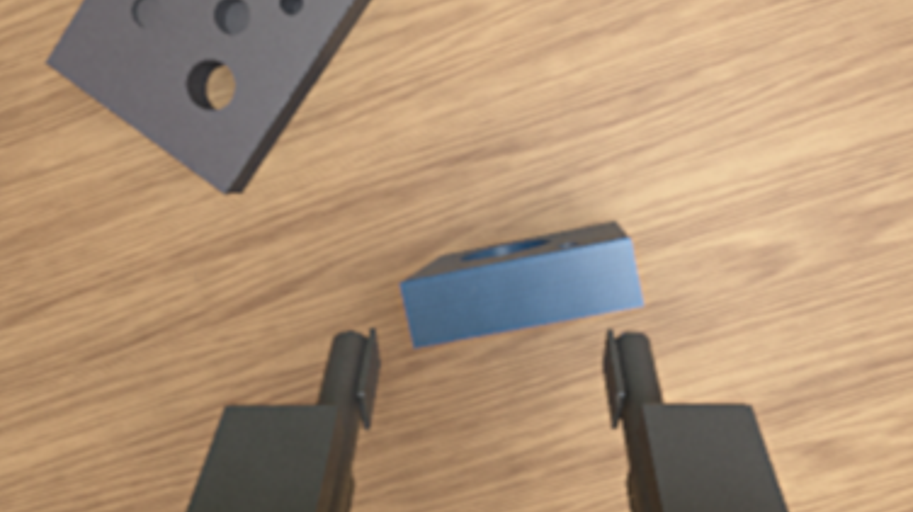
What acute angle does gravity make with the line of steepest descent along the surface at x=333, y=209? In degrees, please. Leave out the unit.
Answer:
90
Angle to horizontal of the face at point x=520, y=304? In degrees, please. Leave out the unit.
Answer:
0
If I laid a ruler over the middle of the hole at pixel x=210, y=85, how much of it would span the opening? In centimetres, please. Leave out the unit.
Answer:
2.0
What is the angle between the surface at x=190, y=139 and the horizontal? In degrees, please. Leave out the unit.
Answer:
0
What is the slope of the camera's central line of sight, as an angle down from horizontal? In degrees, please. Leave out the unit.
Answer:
78
